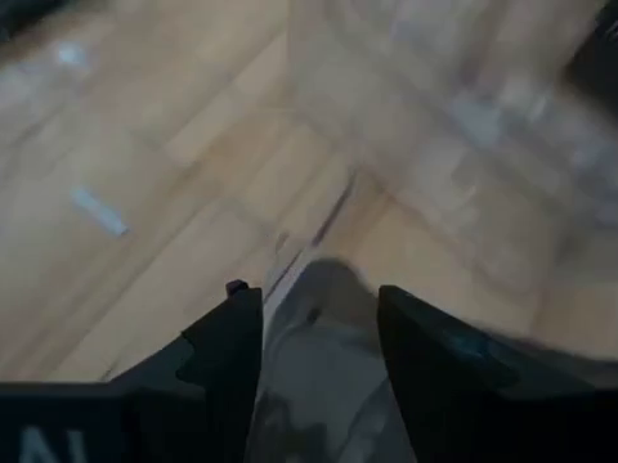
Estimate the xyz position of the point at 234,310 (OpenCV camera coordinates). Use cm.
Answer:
(-1.5, 1.6, 8.5)

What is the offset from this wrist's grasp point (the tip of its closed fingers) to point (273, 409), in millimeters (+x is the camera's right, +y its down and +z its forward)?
(-24, 74, 109)

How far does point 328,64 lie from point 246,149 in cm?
11.0

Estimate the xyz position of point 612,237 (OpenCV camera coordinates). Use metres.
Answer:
(0.227, 0.004, 0.321)

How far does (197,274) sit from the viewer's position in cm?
24.2

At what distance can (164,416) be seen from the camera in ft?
0.134

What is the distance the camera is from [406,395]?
89 millimetres

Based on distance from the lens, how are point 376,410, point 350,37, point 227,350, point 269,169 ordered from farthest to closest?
point 350,37 → point 269,169 → point 376,410 → point 227,350

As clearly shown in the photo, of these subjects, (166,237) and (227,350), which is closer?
(227,350)

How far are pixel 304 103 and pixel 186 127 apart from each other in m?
0.091

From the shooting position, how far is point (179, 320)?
0.229 meters

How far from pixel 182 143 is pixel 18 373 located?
6.44 inches

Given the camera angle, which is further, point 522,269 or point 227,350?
point 522,269

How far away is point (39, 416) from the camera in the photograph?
32mm

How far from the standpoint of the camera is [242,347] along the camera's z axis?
0.077 metres

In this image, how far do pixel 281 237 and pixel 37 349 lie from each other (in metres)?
0.147

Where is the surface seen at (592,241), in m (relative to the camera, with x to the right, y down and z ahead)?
(0.210, 0.007, 0.316)

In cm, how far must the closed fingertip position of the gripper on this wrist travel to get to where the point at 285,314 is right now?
13.7

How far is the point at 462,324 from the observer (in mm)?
82

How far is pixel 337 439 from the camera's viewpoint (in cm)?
22.0

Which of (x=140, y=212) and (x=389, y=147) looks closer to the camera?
(x=140, y=212)

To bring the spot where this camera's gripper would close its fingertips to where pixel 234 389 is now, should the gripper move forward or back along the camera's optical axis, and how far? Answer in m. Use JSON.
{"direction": "back", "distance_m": 0.038}

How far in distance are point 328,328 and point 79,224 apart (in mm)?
159

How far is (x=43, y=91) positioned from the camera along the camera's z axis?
0.269 meters

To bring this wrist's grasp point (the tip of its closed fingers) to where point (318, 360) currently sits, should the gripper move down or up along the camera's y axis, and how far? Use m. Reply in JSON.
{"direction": "down", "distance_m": 0.053}

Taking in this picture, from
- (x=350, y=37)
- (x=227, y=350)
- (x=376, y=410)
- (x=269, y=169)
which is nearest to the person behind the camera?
(x=227, y=350)

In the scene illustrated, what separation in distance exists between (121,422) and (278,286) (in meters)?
0.218
